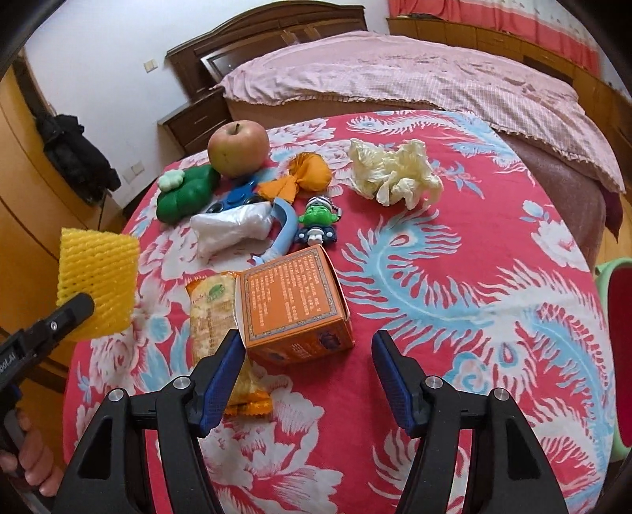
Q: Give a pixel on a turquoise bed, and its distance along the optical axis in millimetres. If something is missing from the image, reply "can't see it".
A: can't see it
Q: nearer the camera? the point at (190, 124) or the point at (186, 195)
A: the point at (186, 195)
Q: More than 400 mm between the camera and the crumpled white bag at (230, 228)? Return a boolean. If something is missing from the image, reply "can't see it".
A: false
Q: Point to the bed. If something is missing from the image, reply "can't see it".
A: (395, 74)
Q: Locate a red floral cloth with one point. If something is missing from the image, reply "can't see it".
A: (454, 276)
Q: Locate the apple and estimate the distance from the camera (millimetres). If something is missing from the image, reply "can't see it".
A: (236, 148), 220 mm
